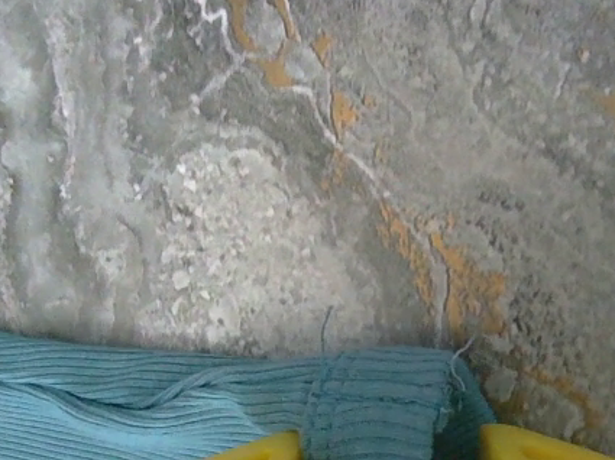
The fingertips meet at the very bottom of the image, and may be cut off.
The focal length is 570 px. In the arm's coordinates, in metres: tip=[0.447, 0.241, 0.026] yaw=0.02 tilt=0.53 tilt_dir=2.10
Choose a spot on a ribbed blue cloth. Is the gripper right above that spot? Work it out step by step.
Ribbed blue cloth: pixel (38, 424)
Spot straight below the gripper: (396, 454)
Offset right in the image: about -0.075 m
Offset up in the image: about 0.000 m
Image right, in the arm's axes = (cos(yaw), sin(yaw)) = (cos(0.02), sin(0.02)) = (1.000, 0.020)
Image up, in the arm's axes = (-sin(yaw), cos(yaw)) = (-0.020, 1.000)
Move = offset right * image right + offset up * image up = -0.075 * (1.000, 0.020) + 0.000 * (-0.020, 1.000) = (-0.075, -0.002) m
Goal = tip + move = (0.447, 0.241) + (-0.075, -0.002) = (0.372, 0.239) m
Length of the move = sqrt((-0.075)^2 + (-0.002)^2) = 0.075 m
Lined up (within 0.02 m)? 0.075 >= 0.02, so no
